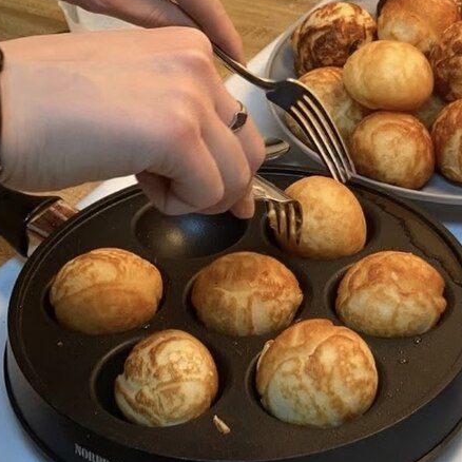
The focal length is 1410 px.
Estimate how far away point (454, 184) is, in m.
0.779
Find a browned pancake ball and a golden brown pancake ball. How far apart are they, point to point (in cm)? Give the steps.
Browned pancake ball: at (106, 291), depth ≈ 65.1 cm
Golden brown pancake ball: at (316, 374), depth ≈ 61.0 cm
Offset across the image ≈ 10.4 cm
Depth offset = 65.1 - 61.0 = 4.1 cm
Total distance = √(offset across the image² + depth offset²) = √(10.4² + 4.1²) = 11.2 cm
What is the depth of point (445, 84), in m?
0.795
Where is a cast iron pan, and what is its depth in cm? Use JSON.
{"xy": [255, 438], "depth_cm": 59.9}
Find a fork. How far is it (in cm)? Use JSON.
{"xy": [286, 101], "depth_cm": 73.9}
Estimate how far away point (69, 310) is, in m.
0.654
